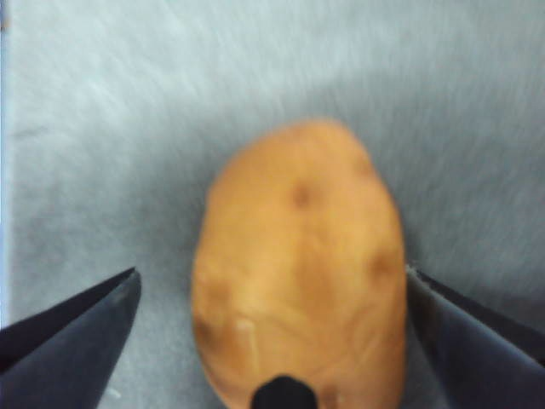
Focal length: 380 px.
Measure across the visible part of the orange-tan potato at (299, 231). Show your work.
True size ≈ 6.9 cm
Edge pixels: (299, 123), (299, 379)
Size in the image = 379 − 123 = 256 px
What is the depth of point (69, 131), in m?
0.183
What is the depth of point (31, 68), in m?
0.199
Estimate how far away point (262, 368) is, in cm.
8.6
